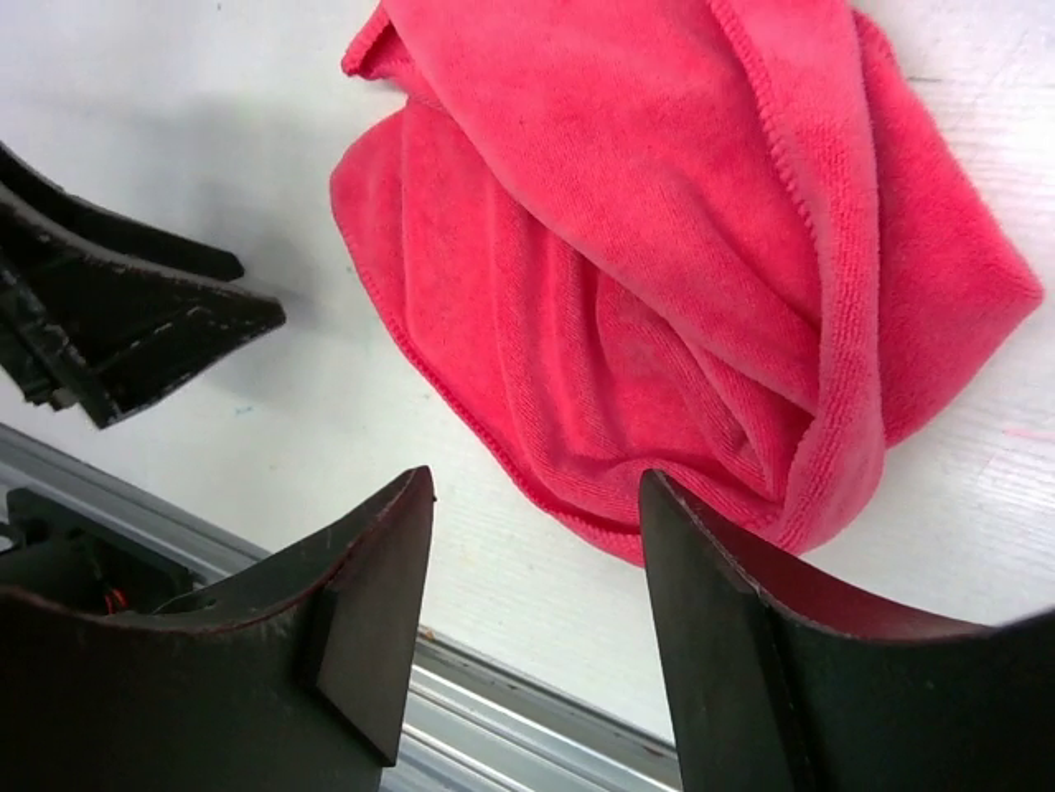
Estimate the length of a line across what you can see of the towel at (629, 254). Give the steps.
Actual size ≈ 20.8 cm
Edge pixels: (429, 380), (906, 82)
Size in the image = sqrt((906 - 429)^2 + (380 - 82)^2) = 562 px
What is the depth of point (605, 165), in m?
0.217
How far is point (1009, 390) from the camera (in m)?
0.205
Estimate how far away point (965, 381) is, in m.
0.201
